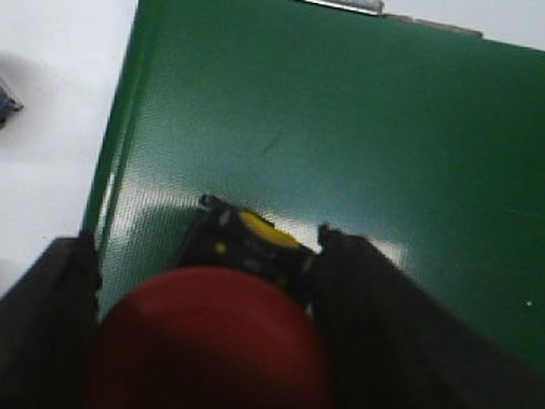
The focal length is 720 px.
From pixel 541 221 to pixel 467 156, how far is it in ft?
0.094

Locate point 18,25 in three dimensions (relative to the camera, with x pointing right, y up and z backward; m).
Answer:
(-0.106, 0.074, -0.288)

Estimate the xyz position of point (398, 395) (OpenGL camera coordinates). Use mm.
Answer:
(15, -22, -92)

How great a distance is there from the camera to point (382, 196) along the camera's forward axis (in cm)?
22.8

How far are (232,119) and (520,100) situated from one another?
90mm

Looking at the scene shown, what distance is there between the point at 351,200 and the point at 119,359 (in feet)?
0.425

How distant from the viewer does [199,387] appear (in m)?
0.109

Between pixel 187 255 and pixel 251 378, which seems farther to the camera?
pixel 187 255

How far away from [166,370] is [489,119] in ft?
0.516

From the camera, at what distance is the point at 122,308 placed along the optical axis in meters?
0.111

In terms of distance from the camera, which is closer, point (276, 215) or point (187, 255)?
point (187, 255)

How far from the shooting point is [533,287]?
0.231 m

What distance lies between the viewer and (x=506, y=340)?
22.9 cm

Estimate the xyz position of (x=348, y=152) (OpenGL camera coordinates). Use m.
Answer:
(0.024, 0.016, -0.228)

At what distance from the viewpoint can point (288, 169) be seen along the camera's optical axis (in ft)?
0.741

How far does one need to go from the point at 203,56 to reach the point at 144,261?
2.61 inches

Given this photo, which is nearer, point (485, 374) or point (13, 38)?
point (485, 374)

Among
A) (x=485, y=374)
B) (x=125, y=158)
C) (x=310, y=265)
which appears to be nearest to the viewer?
(x=485, y=374)

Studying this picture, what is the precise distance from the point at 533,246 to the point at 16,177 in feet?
0.628

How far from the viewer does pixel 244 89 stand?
0.739 feet

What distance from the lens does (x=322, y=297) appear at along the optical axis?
0.126 metres

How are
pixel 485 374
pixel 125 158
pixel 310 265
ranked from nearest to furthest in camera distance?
1. pixel 485 374
2. pixel 310 265
3. pixel 125 158

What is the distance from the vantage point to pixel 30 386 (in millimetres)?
86
